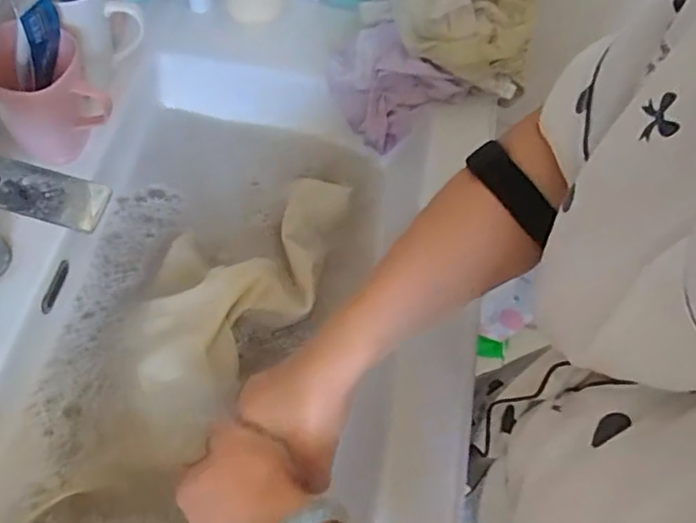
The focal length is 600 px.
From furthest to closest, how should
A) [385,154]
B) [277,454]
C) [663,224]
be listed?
[385,154], [277,454], [663,224]

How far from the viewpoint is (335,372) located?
385mm

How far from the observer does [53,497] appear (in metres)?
0.475

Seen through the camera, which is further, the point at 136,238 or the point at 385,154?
the point at 385,154

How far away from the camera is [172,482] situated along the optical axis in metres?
0.499

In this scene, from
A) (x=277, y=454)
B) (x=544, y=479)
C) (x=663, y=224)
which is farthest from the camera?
(x=277, y=454)

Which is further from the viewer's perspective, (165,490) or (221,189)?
(221,189)

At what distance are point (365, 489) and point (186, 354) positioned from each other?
0.672 feet

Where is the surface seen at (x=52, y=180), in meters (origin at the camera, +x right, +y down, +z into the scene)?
(-0.209, -0.057, 0.400)

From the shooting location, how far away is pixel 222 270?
0.567 meters

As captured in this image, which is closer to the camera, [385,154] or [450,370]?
[450,370]

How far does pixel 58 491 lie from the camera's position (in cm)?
47.8

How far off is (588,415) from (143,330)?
1.328 feet

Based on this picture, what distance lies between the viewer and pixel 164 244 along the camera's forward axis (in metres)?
0.617

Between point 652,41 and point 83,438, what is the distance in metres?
0.497

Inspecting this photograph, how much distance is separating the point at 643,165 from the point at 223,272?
0.378 metres

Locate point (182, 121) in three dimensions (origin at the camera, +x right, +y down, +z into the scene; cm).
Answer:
(-18.9, -15.8, 66.8)

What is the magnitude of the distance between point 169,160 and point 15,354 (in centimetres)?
26.4

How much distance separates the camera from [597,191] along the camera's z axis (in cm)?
31.0

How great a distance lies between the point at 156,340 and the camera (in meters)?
0.558

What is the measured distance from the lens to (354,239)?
66.6cm

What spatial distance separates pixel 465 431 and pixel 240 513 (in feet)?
0.671

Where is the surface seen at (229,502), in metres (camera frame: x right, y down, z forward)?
(-0.073, 0.148, 0.356)
